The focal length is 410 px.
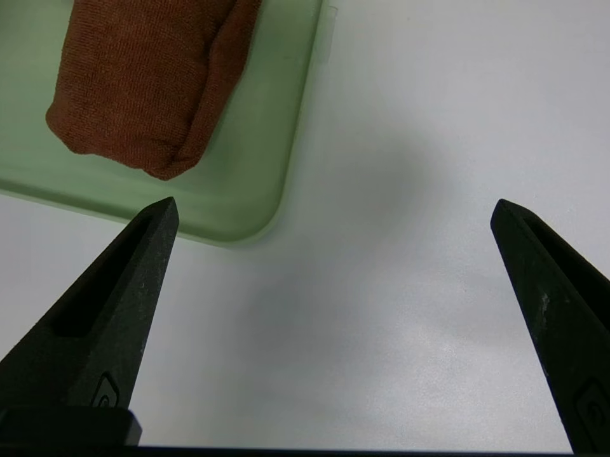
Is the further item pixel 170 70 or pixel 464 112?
pixel 464 112

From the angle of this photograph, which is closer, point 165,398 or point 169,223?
point 169,223

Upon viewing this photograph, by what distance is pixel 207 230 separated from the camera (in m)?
0.236

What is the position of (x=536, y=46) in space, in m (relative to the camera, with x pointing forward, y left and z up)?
(0.207, -0.116, 0.091)

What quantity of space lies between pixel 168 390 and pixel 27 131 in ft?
0.598

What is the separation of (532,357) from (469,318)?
1.42 inches

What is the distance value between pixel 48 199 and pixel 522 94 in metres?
0.277

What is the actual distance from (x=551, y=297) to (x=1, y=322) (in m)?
0.308

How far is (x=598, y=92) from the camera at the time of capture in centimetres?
20.4

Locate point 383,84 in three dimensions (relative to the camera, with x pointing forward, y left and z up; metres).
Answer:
(0.220, -0.041, 0.077)

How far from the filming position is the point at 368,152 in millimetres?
222

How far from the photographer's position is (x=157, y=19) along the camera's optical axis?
0.176m

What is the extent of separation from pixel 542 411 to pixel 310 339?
12.5 centimetres

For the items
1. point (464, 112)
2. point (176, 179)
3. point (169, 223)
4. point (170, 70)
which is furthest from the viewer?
point (176, 179)

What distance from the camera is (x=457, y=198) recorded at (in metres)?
0.215

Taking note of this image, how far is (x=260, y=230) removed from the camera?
231mm

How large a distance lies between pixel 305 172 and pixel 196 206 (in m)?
0.066

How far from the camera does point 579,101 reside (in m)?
0.205

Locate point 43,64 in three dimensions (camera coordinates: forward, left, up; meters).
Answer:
(0.249, 0.161, 0.101)

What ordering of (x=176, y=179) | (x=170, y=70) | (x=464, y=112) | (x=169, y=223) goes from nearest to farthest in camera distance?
1. (x=169, y=223)
2. (x=170, y=70)
3. (x=464, y=112)
4. (x=176, y=179)

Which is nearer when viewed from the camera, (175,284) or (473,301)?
(473,301)

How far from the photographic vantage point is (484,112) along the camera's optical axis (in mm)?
212

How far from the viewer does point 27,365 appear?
0.213 ft
